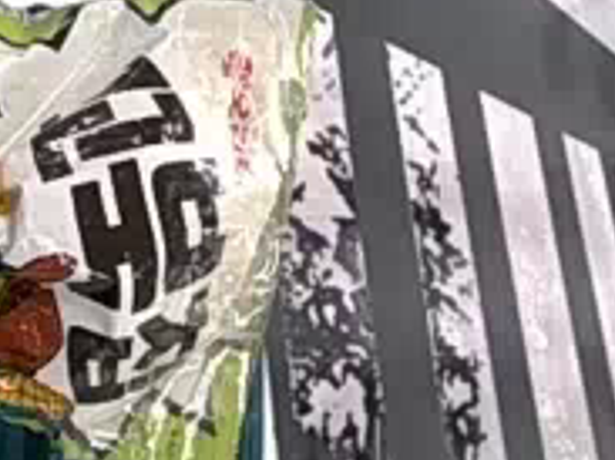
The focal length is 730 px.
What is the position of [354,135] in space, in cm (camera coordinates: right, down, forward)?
(13.1, -28.9, 230.4)

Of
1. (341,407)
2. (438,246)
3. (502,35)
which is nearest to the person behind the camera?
(341,407)

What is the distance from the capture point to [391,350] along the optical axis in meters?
2.22

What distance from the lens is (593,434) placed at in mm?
3371

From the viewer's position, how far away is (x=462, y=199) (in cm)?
282.2

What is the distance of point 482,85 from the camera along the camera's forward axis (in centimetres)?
322.9

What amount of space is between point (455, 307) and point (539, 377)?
0.66 m

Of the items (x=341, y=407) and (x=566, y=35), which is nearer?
(x=341, y=407)

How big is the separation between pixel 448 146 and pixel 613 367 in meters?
1.62

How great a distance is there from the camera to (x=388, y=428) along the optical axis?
6.920 ft

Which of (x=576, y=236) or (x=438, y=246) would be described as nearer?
(x=438, y=246)

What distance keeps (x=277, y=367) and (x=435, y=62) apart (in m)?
1.59

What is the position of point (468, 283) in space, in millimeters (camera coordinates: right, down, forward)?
(543, 188, 2719)

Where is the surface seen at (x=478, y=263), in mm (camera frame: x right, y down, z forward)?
(598, 121, 2823)

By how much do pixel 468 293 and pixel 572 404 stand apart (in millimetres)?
911

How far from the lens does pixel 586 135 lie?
4287 mm

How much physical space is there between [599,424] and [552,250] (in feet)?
2.54

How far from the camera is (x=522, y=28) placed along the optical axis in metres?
3.86

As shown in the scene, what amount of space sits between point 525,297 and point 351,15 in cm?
136.9

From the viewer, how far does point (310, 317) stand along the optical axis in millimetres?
1930

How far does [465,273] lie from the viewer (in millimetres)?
2720

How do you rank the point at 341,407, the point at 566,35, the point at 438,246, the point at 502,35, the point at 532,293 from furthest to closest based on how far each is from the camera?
the point at 566,35
the point at 502,35
the point at 532,293
the point at 438,246
the point at 341,407
